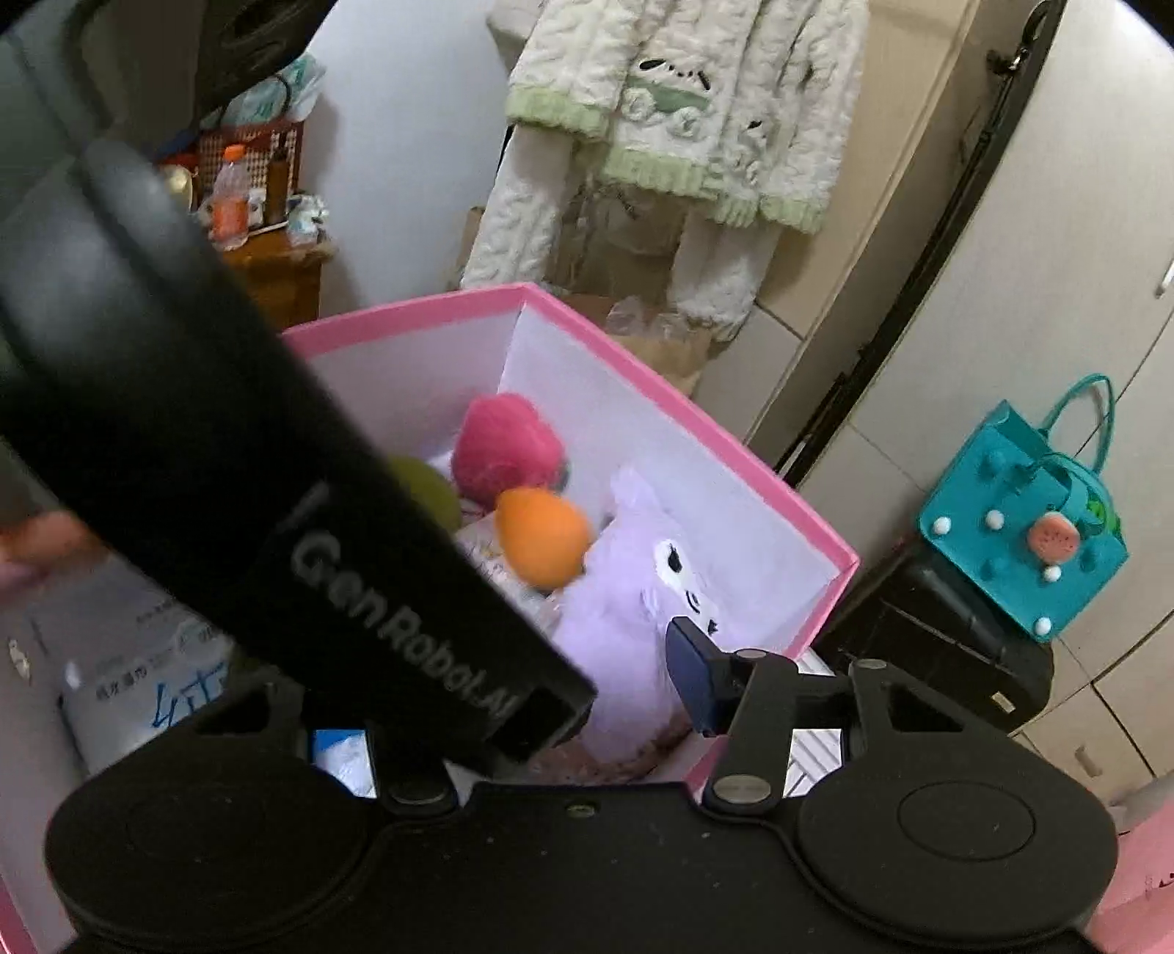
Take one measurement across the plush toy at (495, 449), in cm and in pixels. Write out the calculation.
True span ≈ 5.4 cm
Edges: (451, 463), (553, 431)
Apparent span = √((553 − 451)² + (463 − 431)²) = 107 px
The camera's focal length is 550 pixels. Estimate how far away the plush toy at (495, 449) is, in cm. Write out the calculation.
Distance = focal length × true span ÷ apparent span = 550 × 5.4 ÷ 107 = 27.8 cm
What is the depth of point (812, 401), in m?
1.09
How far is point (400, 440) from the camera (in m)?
0.26
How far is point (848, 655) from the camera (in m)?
0.73
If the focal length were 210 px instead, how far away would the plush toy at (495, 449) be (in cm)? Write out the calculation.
Distance = focal length × true span ÷ apparent span = 210 × 5.4 ÷ 107 = 10.6 cm
